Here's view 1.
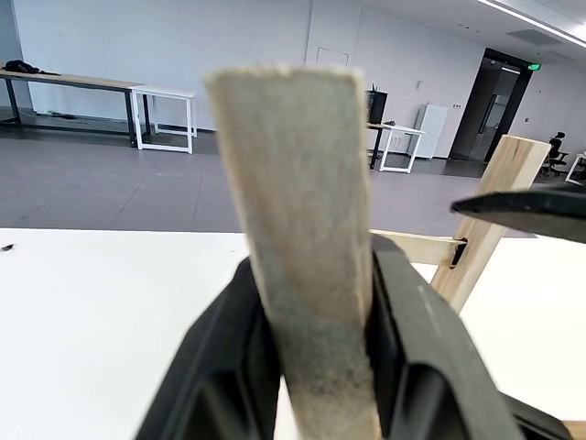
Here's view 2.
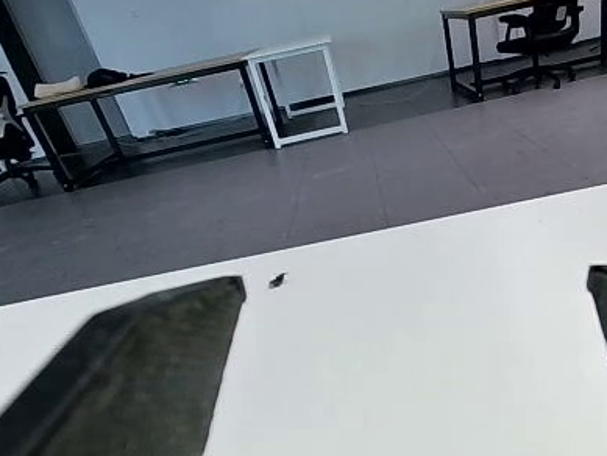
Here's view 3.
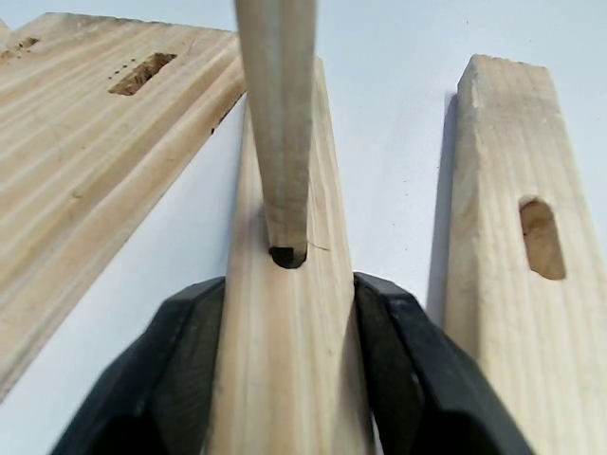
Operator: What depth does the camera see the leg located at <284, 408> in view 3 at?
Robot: Approx. 73 mm
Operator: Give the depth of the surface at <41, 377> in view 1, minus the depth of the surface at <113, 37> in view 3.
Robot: 51 mm
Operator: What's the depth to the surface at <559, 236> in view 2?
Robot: Approx. 369 mm
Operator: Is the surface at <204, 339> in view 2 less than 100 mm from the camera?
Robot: Yes
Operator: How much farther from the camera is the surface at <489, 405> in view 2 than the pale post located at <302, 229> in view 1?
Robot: 184 mm
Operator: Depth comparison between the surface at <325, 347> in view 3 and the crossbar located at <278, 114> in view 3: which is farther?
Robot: The surface at <325, 347> in view 3
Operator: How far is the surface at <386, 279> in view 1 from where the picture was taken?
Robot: Approx. 62 mm
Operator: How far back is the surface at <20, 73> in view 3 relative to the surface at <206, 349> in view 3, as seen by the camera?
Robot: Approx. 88 mm
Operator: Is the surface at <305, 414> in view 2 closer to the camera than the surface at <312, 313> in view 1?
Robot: No
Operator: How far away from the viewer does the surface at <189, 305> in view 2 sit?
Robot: Approx. 83 mm
